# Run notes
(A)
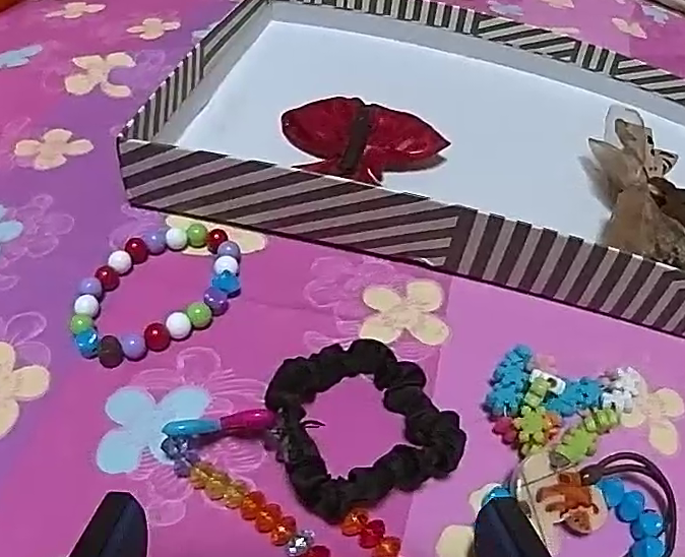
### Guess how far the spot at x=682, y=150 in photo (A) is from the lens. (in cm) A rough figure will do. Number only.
38

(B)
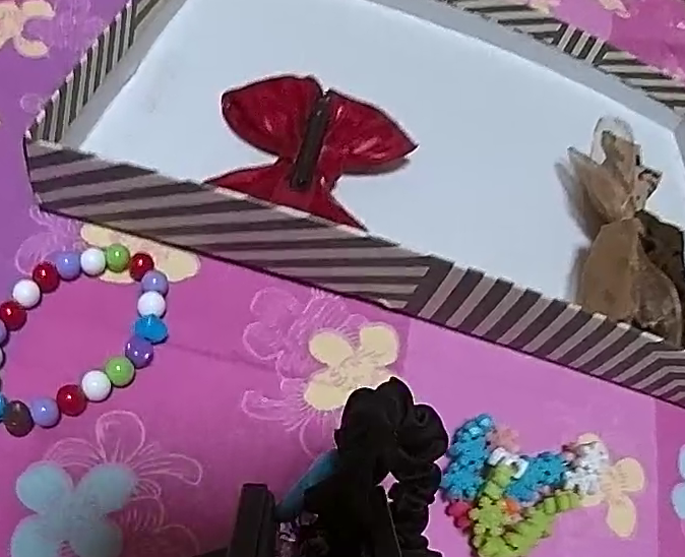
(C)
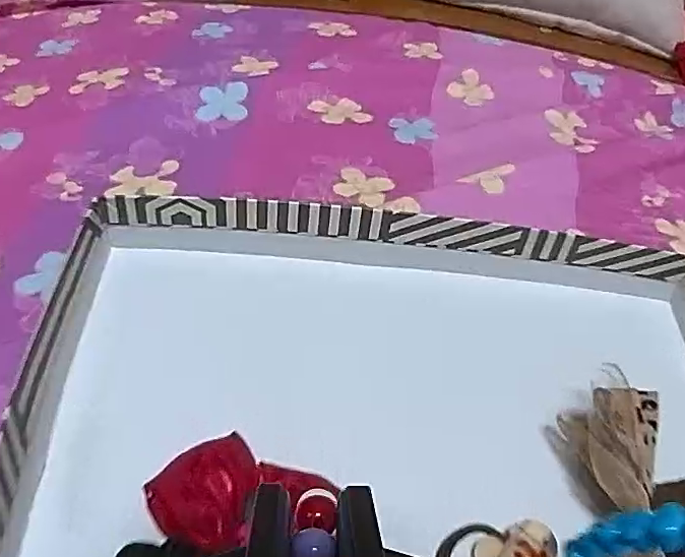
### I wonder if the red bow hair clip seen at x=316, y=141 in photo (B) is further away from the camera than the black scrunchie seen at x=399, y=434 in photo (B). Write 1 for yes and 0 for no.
1

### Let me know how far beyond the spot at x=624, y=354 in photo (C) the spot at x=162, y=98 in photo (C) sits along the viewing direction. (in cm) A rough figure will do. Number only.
14

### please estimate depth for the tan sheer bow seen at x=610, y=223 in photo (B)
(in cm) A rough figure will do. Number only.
26

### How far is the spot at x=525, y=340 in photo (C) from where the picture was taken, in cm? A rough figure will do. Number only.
31

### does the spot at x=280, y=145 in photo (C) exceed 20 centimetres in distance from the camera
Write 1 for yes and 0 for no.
1

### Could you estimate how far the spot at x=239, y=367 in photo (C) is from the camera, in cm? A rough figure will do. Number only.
28

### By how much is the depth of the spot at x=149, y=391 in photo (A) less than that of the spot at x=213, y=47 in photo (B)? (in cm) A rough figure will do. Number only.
9

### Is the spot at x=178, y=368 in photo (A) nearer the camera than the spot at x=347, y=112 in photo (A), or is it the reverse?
spot at x=178, y=368 in photo (A)

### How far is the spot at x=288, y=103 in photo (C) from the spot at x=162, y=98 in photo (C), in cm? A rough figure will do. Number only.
9

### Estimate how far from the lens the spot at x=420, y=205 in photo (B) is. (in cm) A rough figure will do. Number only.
27

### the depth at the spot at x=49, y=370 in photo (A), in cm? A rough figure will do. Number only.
21

